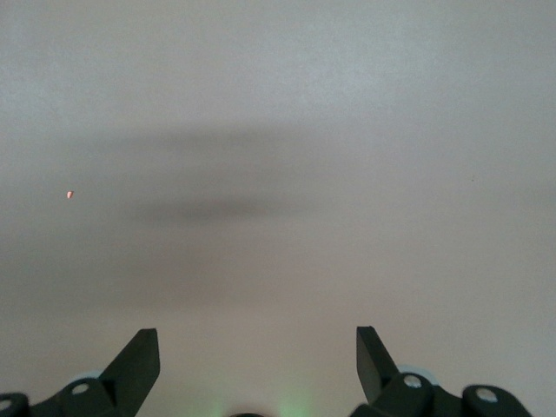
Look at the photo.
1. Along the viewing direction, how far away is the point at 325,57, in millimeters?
479 millimeters.
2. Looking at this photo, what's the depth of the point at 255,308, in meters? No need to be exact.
0.61 meters.
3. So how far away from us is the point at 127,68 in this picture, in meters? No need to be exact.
0.49 meters.
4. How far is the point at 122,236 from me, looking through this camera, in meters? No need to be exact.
0.57 meters.
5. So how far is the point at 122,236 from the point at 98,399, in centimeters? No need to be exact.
52 centimeters.
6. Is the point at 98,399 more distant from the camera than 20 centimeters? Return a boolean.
False
